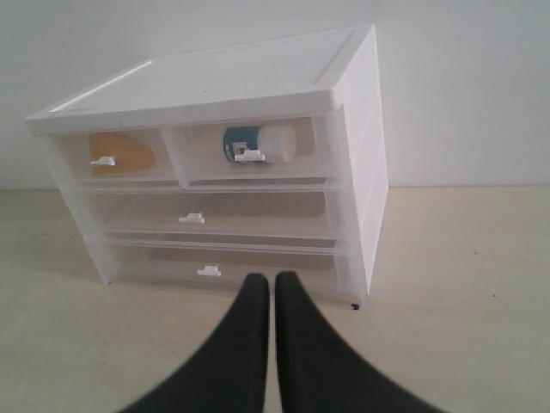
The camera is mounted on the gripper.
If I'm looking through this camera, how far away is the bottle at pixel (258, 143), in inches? It's about 15.7 inches away.
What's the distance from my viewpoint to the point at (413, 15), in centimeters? 50.9 centimeters.
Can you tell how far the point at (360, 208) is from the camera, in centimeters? Maybe 41.5 centimeters.
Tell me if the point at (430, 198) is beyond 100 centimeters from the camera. no
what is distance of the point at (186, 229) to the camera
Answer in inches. It's about 18.9 inches away.
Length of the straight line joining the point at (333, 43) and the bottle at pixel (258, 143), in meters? 0.170 meters
